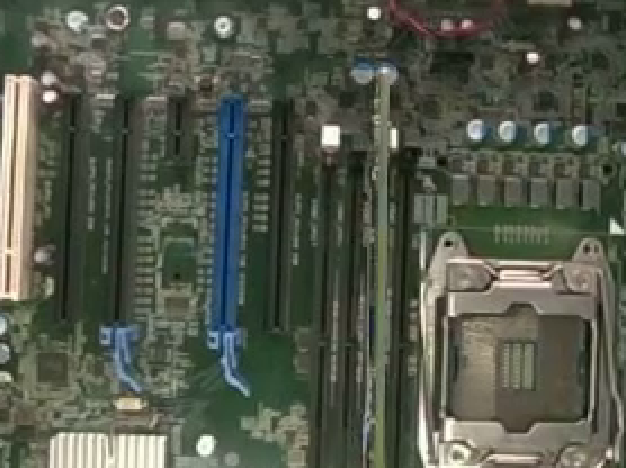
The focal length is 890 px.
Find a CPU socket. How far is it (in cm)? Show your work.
Pixel: (516, 379)
Opposite edges: (422, 364), (613, 364)
Apparent size = 613 - 422 = 191 px
True size ≈ 7.6 cm
Depth = focal length × true size / apparent size = 890 × 7.6 / 191 = 35.4 cm
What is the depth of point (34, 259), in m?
0.338
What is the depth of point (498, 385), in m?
0.348
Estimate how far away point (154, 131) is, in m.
0.350
